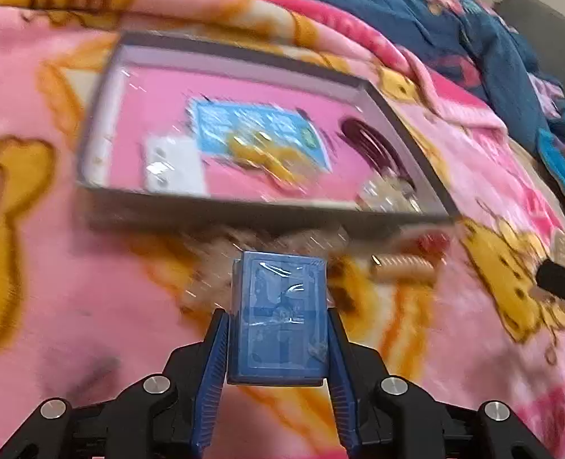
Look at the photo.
(1) Could you tell me how far apart the spot at pixel (166,456) and the small blue box at pixel (277,320) really are, in centimeters?
Solution: 5.2cm
(2) dist the spot at pixel (519,5) to the grey tray at pixel (94,126), in centimeters?
Solution: 242.4cm
(3) Compared with the spot at pixel (166,456), is the small blue box at pixel (277,320) closer to the camera? Answer yes or no.
Solution: no
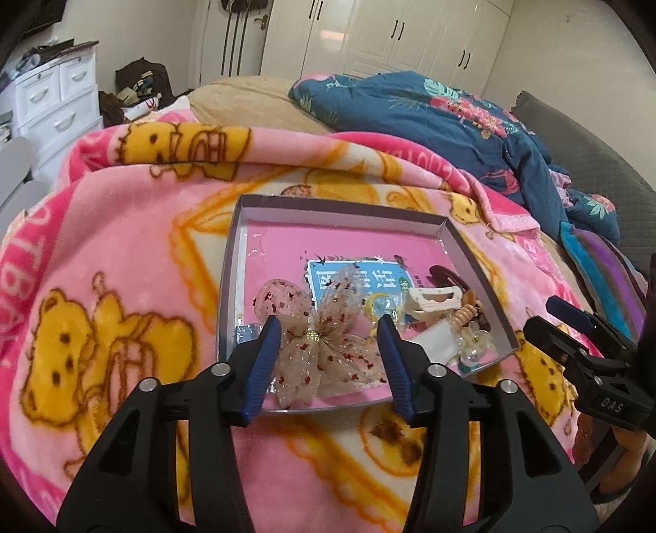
(4) Could you tell me how far apart the grey-rimmed tray at pixel (336,204) and the spot at pixel (351,478) really are, in centimeters?
Solution: 29.3cm
(5) dist the spot at pixel (208,340) to the spot at pixel (349,195), in centimeters?
Solution: 29.8cm
(6) Compared with the grey-rimmed tray at pixel (336,204), is the spot at pixel (208,340) closer to the camera? Answer yes or no.
Solution: yes
